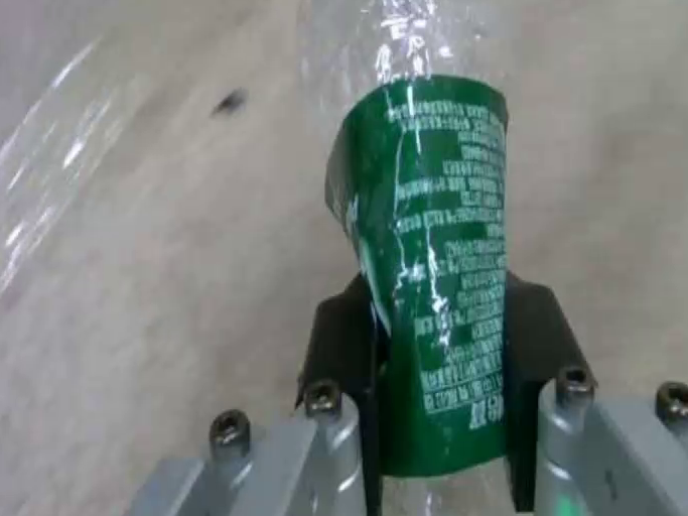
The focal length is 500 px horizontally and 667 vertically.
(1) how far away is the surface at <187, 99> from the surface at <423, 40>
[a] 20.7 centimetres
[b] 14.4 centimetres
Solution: b
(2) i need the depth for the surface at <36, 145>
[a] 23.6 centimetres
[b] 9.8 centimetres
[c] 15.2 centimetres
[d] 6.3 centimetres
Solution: a
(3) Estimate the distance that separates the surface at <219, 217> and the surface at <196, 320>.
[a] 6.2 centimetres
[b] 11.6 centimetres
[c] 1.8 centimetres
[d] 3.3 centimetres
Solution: d
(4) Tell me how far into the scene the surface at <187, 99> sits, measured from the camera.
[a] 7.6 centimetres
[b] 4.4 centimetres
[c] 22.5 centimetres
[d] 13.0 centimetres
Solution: c
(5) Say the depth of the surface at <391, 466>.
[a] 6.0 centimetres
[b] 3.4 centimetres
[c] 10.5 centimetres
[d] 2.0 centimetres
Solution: c
